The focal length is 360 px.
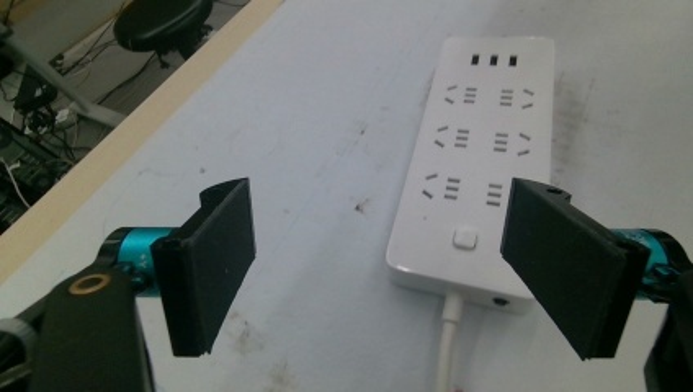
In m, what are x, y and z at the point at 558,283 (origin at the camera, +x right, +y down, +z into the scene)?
(0.050, 0.021, 0.083)

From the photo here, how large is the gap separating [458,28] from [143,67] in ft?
5.90

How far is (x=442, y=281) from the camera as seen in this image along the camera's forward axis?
19.8 centimetres

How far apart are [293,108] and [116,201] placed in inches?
7.28

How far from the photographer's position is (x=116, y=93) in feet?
5.33

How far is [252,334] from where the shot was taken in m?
0.23

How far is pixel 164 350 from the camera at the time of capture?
0.24 meters

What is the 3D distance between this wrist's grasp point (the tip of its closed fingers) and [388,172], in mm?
170

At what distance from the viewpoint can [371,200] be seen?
268mm

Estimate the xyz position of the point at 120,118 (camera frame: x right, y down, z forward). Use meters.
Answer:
(-0.929, -0.319, 1.444)

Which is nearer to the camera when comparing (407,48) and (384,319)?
(384,319)

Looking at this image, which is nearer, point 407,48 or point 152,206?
point 152,206

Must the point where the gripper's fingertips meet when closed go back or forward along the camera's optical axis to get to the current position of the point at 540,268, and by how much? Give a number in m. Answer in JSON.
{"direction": "back", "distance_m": 0.021}

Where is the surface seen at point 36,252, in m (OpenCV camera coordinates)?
(-0.275, 0.050, 0.312)

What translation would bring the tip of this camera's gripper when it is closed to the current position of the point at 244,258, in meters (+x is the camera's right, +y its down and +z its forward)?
(-0.038, 0.015, -0.013)

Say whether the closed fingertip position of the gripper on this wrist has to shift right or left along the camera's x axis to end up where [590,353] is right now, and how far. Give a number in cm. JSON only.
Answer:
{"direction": "right", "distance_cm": 4.1}

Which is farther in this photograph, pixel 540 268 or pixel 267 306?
pixel 267 306

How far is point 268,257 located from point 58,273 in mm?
189

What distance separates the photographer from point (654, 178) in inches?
9.13

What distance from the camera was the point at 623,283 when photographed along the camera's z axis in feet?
0.22

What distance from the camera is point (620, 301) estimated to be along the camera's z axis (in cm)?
6.8

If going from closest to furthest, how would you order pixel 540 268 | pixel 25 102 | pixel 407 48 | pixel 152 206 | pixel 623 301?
pixel 623 301
pixel 540 268
pixel 152 206
pixel 407 48
pixel 25 102

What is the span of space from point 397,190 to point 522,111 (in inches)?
4.03

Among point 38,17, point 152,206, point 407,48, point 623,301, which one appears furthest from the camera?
point 38,17

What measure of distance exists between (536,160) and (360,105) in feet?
0.53

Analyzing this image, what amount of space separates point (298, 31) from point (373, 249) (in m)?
0.29

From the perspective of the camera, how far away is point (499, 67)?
0.895ft
